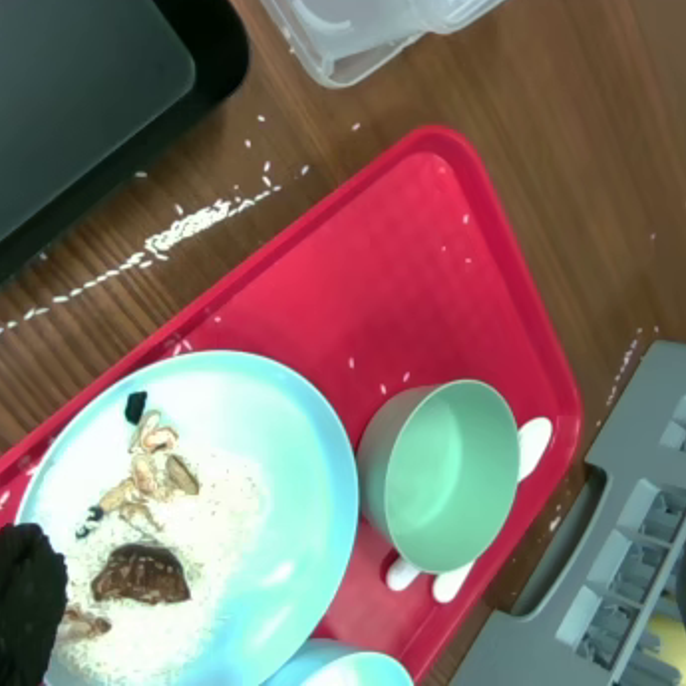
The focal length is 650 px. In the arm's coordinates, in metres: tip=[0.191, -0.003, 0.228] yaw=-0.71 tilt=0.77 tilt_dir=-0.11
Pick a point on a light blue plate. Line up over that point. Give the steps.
Light blue plate: pixel (239, 404)
Going straight down, the gripper lands at: (26, 380)
Error right in the picture ≈ 0.099 m
Error up in the picture ≈ -0.019 m
Picture right, in the arm's axes = (cos(yaw), sin(yaw)) = (cos(-0.71), sin(-0.71)) = (0.758, -0.652)
Picture up, in the arm's axes = (-sin(yaw), cos(yaw)) = (0.652, 0.758)
Move = error right × picture right + error up × picture up = 0.099 × (0.758, -0.652) + (-0.019) × (0.652, 0.758) = (0.063, -0.079) m
New position = tip + move = (0.191, -0.003) + (0.063, -0.079) = (0.254, -0.082) m
Length of the move = √(0.063² + (-0.079)²) = 0.101 m
Lined up already (within 0.02 m)? 0.101 ≥ 0.02, so no
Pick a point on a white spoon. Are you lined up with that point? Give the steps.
White spoon: pixel (535, 430)
Going straight down, the gripper lands at: (26, 380)
Error right in the picture ≈ 0.350 m
Error up in the picture ≈ -0.065 m
Picture right, in the arm's axes = (cos(yaw), sin(yaw)) = (cos(-0.71), sin(-0.71)) = (0.758, -0.652)
Picture up, in the arm's axes = (-sin(yaw), cos(yaw)) = (0.652, 0.758)
Move = error right × picture right + error up × picture up = 0.350 × (0.758, -0.652) + (-0.065) × (0.652, 0.758) = (0.223, -0.277) m
New position = tip + move = (0.191, -0.003) + (0.223, -0.277) = (0.414, -0.280) m
Length of the move = √(0.223² + (-0.277)²) = 0.356 m
Lined up (within 0.02 m)? 0.356 ≥ 0.02, so no
